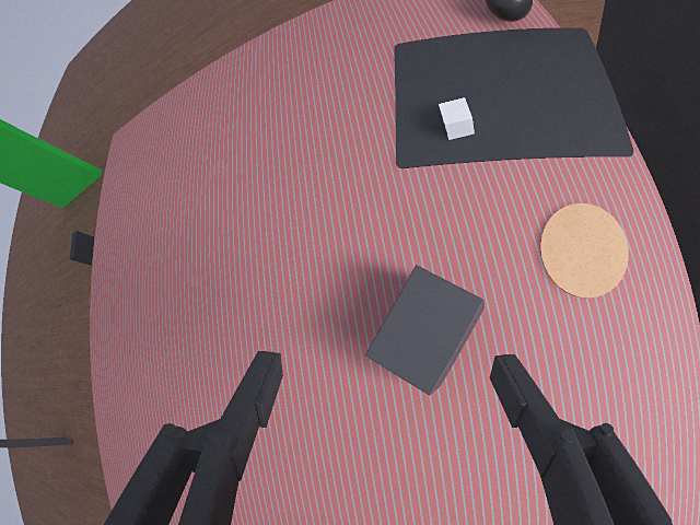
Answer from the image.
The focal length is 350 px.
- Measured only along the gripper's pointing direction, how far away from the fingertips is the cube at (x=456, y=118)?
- 29.1 cm
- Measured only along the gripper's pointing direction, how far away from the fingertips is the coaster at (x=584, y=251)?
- 19.6 cm
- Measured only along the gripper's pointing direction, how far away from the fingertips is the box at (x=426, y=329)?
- 14.9 cm
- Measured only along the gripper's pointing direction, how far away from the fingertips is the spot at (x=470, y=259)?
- 23.4 cm
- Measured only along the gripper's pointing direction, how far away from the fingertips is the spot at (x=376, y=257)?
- 26.9 cm
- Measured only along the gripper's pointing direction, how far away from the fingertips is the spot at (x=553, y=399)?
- 13.0 cm
